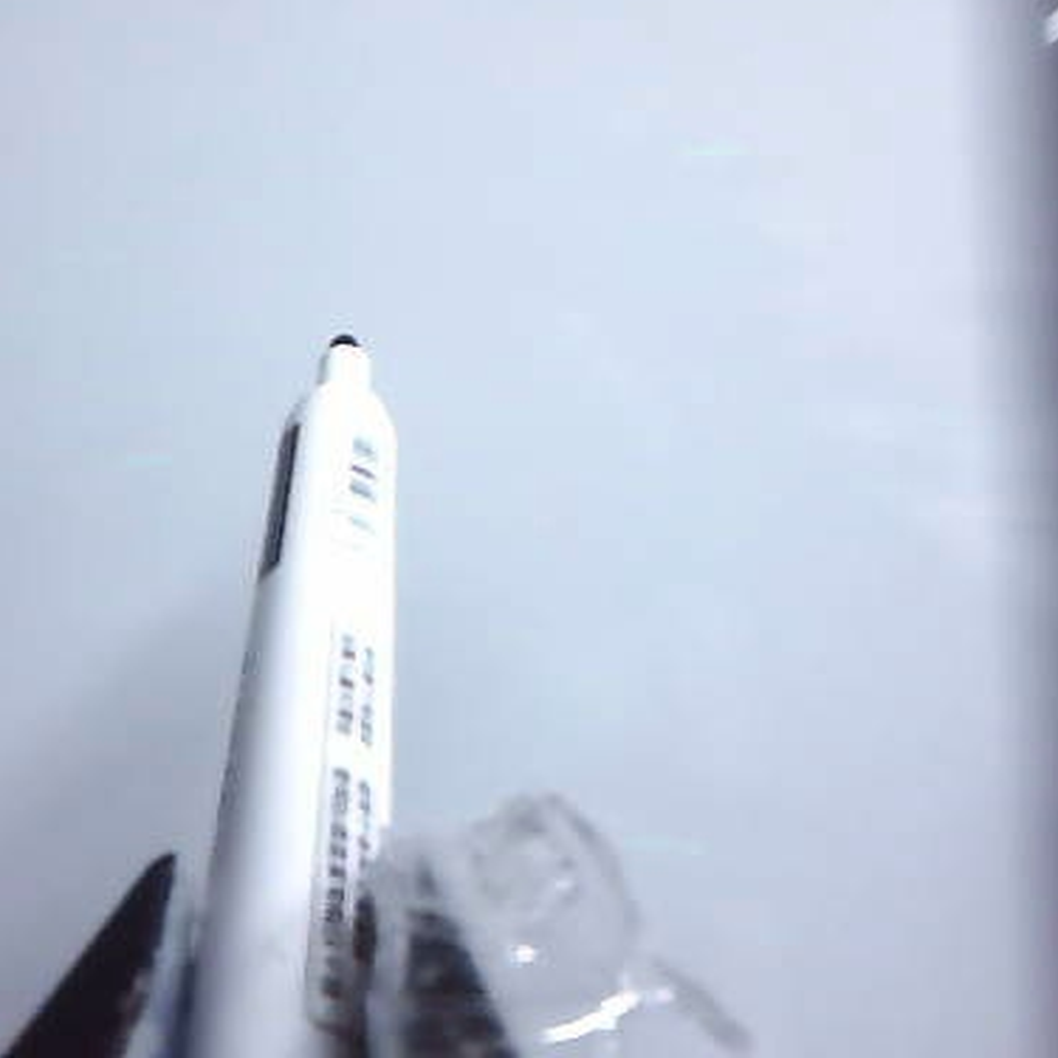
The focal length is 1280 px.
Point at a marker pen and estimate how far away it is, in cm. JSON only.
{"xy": [306, 788], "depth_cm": 10.5}
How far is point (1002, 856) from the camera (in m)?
0.267
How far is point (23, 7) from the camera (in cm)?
31.9
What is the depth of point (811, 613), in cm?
27.5
